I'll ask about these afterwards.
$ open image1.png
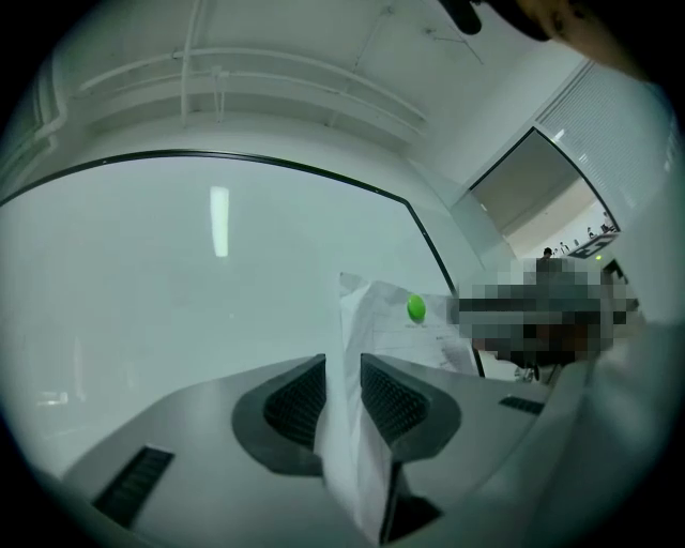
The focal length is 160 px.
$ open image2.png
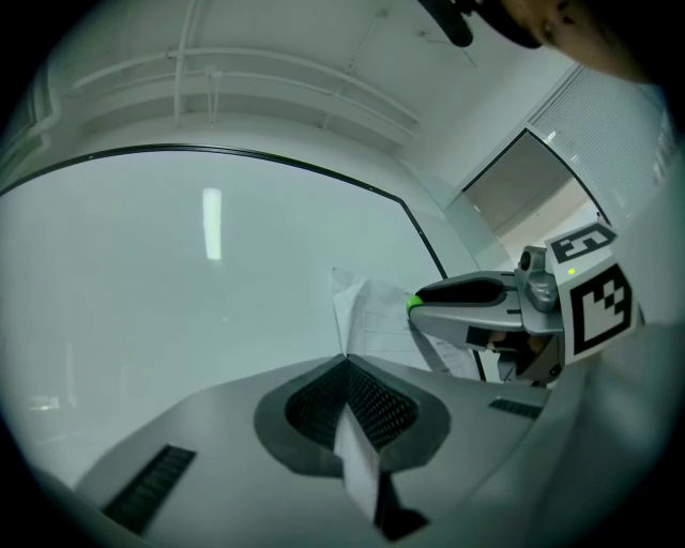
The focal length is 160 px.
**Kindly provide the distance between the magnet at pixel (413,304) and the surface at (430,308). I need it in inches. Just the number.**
1.0

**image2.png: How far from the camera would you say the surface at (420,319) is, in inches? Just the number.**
5.6

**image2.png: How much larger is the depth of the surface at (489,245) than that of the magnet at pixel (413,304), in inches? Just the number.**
25.2

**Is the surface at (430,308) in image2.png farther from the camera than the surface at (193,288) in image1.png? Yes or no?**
Yes

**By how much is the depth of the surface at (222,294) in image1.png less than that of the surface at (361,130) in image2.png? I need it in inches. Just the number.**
53.3

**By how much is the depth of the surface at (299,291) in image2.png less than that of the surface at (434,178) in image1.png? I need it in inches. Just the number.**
30.0

